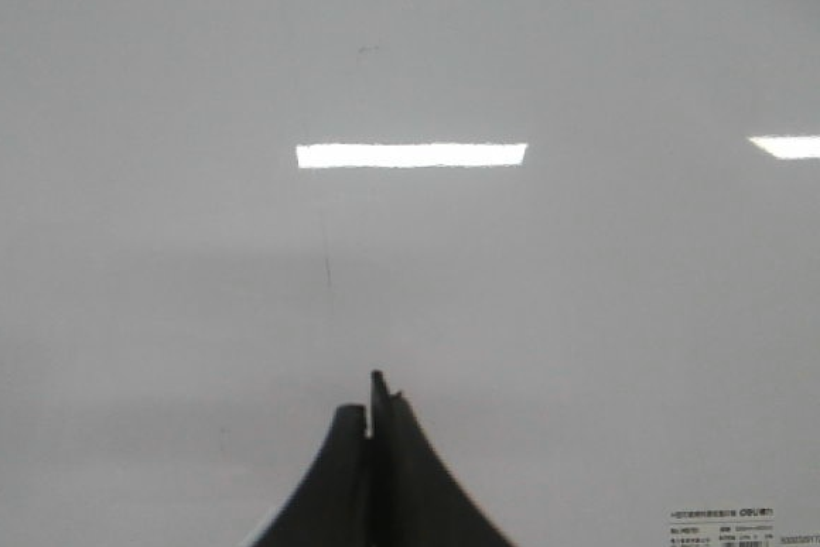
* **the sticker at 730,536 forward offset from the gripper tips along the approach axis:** 0.175 m.
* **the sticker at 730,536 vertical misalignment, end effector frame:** Down: 0.171 m.
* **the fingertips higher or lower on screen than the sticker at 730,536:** Higher.
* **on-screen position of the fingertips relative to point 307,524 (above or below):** Above.
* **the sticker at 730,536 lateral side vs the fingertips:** Right.
